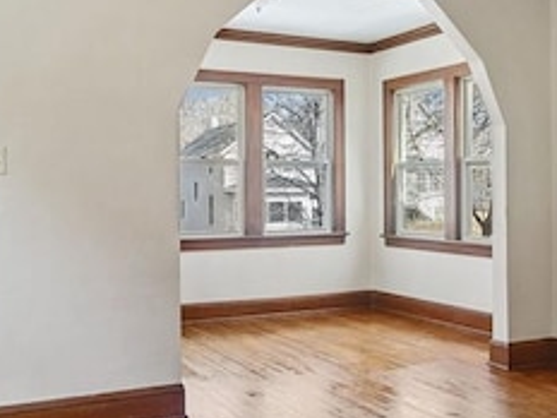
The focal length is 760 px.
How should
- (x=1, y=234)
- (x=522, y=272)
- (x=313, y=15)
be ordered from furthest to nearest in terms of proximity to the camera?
(x=313, y=15)
(x=522, y=272)
(x=1, y=234)

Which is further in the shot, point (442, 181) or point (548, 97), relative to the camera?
point (442, 181)

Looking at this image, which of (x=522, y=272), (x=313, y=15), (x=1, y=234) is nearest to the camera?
(x=1, y=234)

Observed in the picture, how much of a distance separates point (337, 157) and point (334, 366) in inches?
108

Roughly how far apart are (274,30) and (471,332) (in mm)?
3081

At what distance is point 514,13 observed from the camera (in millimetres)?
4969

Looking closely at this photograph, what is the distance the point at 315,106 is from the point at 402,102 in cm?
82

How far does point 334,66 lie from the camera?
7252 mm

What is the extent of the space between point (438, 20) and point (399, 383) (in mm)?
2273

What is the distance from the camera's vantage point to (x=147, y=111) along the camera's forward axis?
12.5ft

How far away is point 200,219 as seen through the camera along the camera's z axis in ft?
22.5

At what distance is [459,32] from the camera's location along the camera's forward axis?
15.7ft

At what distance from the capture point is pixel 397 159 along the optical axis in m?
7.24

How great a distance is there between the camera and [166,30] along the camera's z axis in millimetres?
3838

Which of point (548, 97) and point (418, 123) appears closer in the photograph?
point (548, 97)

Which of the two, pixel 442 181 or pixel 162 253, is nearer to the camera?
pixel 162 253

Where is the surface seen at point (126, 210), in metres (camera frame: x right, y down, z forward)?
(-0.75, 0.00, 3.76)

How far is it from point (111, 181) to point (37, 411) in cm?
112

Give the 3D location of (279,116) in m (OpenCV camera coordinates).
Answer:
(0.01, -0.87, 7.12)

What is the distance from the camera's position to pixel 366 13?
6115 millimetres

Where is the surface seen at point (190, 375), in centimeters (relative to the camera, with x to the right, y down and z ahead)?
(-55, 104, 480)

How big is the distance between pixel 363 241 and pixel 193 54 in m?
3.90

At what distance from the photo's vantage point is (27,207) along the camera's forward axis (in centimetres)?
353
